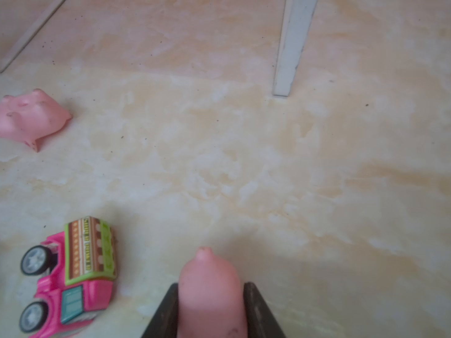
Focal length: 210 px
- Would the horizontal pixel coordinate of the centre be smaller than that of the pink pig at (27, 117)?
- No.
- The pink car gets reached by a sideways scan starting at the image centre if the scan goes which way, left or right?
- Left.
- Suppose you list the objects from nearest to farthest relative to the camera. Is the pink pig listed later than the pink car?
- Yes.
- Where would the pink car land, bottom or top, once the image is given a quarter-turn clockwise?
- Top.
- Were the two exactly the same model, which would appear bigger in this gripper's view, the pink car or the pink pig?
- The pink car.
